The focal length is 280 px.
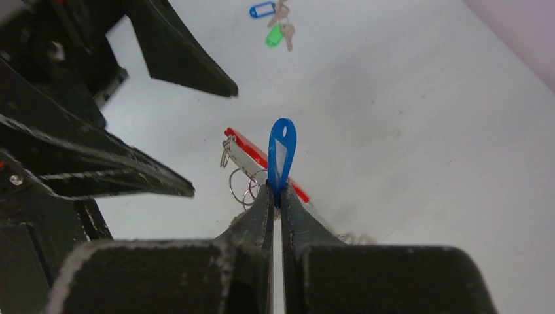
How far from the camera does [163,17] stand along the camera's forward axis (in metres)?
0.187

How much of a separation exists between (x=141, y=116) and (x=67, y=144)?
317mm

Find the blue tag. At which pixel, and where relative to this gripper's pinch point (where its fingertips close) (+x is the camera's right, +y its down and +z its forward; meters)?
[282, 153], offset (0.002, -0.019, -0.017)

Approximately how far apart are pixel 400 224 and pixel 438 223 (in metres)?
0.057

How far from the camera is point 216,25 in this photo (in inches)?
18.83

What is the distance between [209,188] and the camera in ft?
1.310

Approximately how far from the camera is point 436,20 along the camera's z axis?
0.503 meters

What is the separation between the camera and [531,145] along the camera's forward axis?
44.0cm

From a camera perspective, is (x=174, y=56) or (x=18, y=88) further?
(x=174, y=56)

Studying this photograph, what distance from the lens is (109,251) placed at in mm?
34

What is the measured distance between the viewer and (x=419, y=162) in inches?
16.71

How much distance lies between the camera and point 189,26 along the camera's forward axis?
0.475m

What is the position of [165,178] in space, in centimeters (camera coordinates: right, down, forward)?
(-6.6, 1.2, 16.3)

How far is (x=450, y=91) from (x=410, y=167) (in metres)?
0.158

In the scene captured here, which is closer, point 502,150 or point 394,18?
point 502,150

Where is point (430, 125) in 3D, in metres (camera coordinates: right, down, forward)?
(0.239, -0.052, 0.443)

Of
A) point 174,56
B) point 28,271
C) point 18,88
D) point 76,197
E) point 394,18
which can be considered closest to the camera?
point 18,88

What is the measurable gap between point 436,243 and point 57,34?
46.0cm
